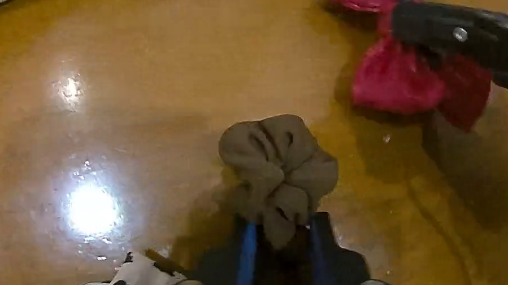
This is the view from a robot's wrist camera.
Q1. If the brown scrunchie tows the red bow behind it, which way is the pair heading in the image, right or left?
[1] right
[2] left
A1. [2]

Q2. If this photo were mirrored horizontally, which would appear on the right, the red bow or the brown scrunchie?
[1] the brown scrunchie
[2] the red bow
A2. [1]

